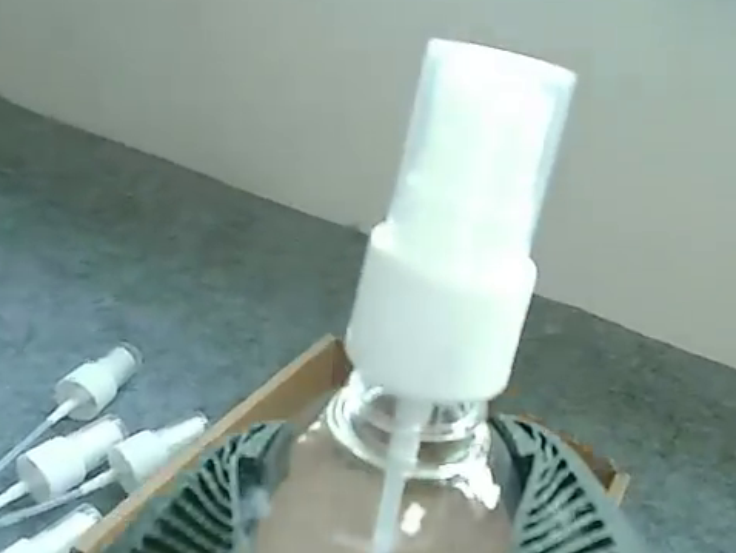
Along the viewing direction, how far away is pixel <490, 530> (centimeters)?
9 cm

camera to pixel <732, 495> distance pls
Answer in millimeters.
332 mm

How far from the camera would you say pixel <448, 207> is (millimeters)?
85 mm

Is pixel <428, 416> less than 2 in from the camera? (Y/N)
N

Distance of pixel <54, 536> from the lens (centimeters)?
26 cm

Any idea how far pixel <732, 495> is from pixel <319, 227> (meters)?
0.31 m

